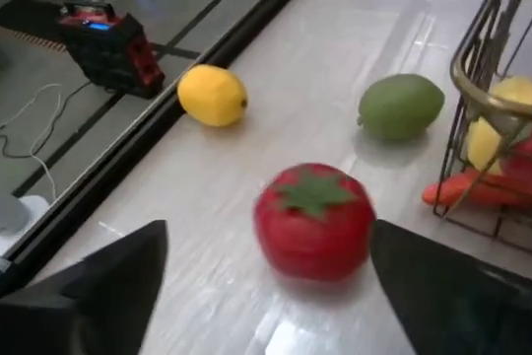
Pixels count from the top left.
[INFO] the green lime est. width: 6 cm
